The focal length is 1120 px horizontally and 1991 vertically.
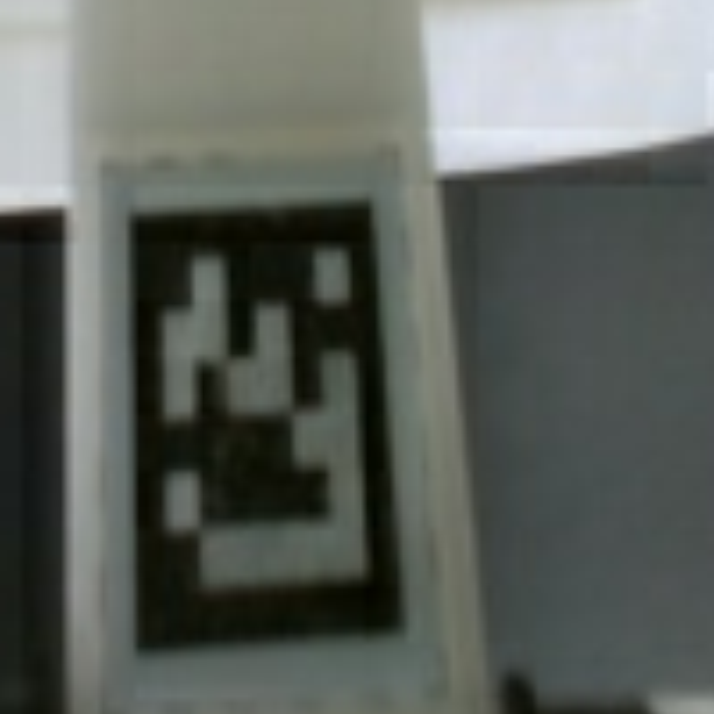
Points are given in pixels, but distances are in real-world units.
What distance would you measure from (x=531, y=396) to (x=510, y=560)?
46mm

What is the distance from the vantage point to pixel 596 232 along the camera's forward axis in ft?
0.753

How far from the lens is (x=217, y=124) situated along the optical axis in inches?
3.20

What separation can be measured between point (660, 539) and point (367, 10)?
232 mm

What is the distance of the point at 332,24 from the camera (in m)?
0.084

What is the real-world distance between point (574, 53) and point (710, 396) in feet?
0.415

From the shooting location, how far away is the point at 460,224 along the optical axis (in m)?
0.222

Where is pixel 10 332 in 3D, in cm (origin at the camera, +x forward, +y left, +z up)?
(22.0, 6.9, 0.2)

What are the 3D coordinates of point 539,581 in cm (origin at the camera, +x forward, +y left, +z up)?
(30.5, -4.6, -3.2)

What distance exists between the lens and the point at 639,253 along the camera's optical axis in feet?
0.772

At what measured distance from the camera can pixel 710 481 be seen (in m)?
0.289

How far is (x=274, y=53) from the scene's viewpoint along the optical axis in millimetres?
83

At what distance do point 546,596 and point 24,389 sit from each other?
0.145 m

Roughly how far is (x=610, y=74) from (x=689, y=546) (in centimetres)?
16.2

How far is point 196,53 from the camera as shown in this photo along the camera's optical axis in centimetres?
8.2

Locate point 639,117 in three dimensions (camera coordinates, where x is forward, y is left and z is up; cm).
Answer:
(16.3, -3.9, 1.9)

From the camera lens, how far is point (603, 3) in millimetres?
150
